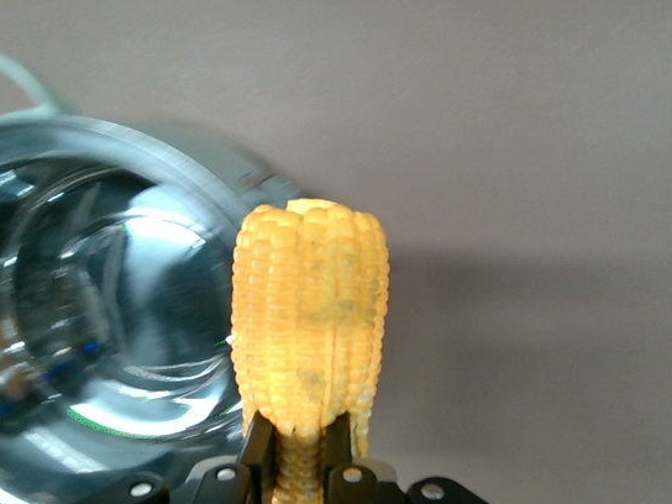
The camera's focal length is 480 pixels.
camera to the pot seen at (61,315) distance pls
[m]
0.324 m.

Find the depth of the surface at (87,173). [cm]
28.7 cm.

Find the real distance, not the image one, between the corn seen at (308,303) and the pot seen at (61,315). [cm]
25.8 cm.

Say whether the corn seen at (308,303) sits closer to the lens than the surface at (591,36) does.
Yep.

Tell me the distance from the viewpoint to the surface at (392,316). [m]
0.367 m.

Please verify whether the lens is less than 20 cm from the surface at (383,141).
Nope.

